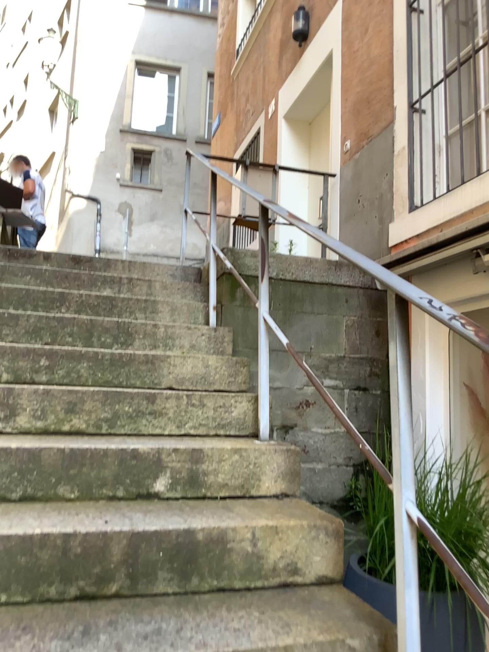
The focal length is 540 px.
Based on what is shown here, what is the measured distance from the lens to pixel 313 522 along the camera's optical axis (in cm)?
157

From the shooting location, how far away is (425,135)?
10.9 ft

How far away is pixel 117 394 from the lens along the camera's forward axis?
2.07 metres

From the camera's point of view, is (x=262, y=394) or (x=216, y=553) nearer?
(x=216, y=553)

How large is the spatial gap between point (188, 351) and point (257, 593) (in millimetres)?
1363

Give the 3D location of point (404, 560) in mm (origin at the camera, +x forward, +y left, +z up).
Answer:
(1063, -313, -464)

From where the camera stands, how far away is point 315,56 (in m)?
4.89

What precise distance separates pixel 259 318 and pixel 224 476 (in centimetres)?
57

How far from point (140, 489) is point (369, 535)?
92cm

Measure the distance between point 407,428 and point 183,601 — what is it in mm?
711

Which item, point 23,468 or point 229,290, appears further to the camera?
point 229,290

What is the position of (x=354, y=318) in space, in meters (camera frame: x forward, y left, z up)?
(3.36, -0.67, 0.04)

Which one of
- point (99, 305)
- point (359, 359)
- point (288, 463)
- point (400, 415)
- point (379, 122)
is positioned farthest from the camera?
point (379, 122)

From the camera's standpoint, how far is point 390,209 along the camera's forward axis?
3.55m

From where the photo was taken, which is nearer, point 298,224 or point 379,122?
point 298,224

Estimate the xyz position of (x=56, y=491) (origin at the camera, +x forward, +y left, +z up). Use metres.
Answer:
(1.62, 0.57, -0.50)

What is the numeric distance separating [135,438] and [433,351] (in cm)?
176

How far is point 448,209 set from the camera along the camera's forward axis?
109 inches

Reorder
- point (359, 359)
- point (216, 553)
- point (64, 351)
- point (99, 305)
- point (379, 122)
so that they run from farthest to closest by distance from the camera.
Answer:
1. point (379, 122)
2. point (359, 359)
3. point (99, 305)
4. point (64, 351)
5. point (216, 553)

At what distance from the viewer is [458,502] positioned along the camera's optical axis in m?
1.92

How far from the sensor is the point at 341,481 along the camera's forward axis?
124 inches

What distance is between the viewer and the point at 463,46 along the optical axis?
3.04 metres

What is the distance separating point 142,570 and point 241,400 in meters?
0.94
